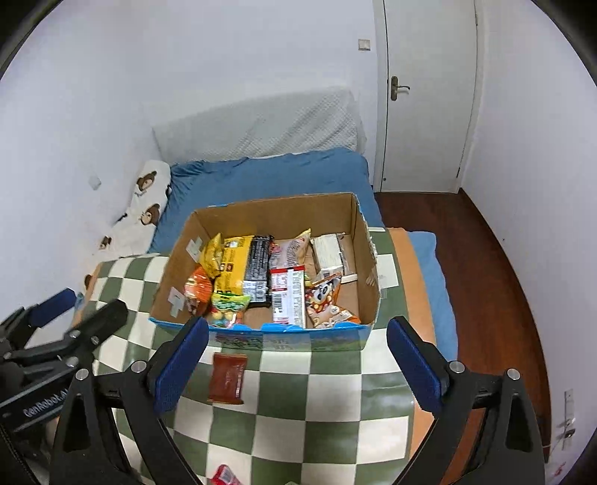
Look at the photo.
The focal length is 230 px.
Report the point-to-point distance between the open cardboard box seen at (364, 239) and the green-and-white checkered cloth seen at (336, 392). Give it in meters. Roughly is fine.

0.24 metres

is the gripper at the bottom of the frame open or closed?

The gripper is open.

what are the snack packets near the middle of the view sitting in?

They are in an open cardboard box.

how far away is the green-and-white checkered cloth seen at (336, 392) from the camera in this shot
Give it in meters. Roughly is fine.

0.30 metres

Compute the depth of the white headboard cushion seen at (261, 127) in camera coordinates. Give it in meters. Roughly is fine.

1.45 metres

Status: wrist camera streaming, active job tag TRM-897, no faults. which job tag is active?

The active job tag is TRM-897.

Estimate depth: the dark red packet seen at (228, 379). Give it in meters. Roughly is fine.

0.33 metres

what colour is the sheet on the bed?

The bed sheet is blue.

